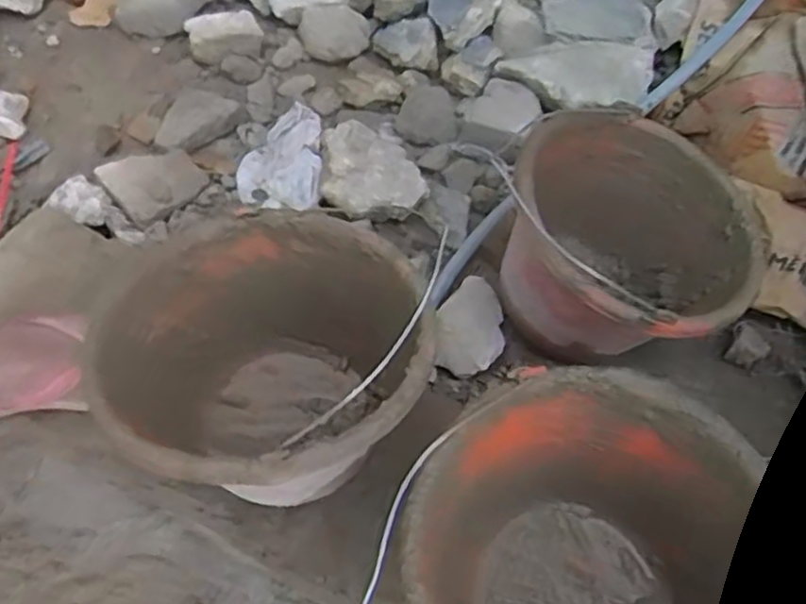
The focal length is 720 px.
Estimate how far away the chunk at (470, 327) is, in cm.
74.3
